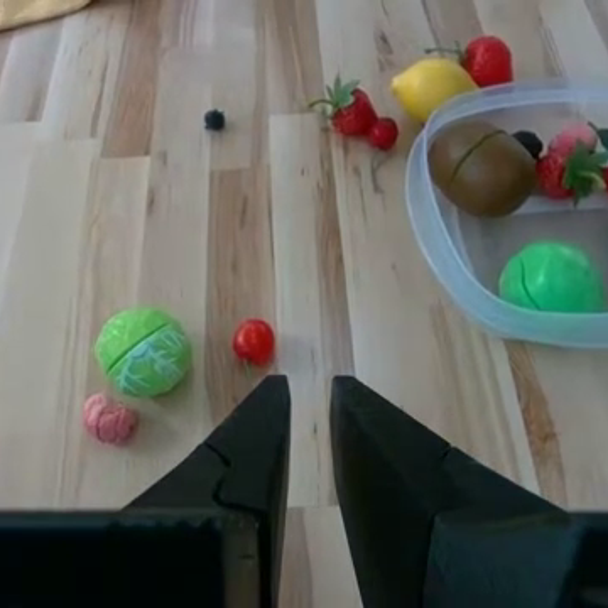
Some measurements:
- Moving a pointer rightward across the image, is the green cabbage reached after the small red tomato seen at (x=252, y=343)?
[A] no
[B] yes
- A
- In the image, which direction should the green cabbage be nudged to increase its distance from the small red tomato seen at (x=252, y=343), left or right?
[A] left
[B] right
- A
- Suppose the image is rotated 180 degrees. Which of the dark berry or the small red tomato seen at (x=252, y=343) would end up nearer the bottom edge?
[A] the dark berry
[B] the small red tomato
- A
